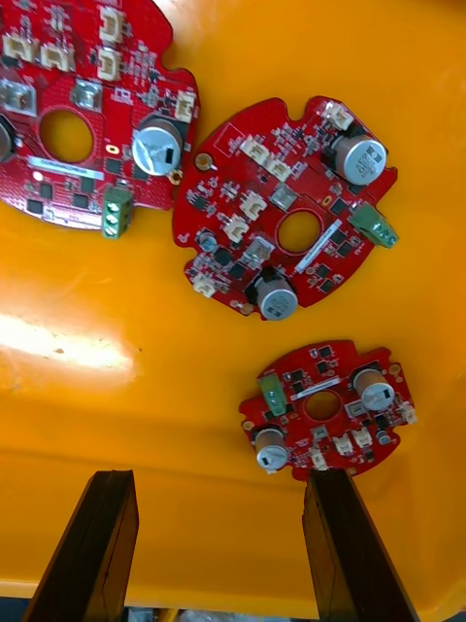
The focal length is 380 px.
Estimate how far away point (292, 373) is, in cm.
20.0
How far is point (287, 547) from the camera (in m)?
0.224
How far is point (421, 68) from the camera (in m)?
0.140
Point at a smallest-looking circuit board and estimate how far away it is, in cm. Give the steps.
Location: (324, 418)
Opposite edges: (243, 427), (409, 394)
Apparent size = √((409 − 243)² + (427 − 394)²) = 169 px
True size ≈ 9.2 cm
Distance = focal length × true size ÷ apparent size = 380 × 9.2 ÷ 169 = 20.7 cm
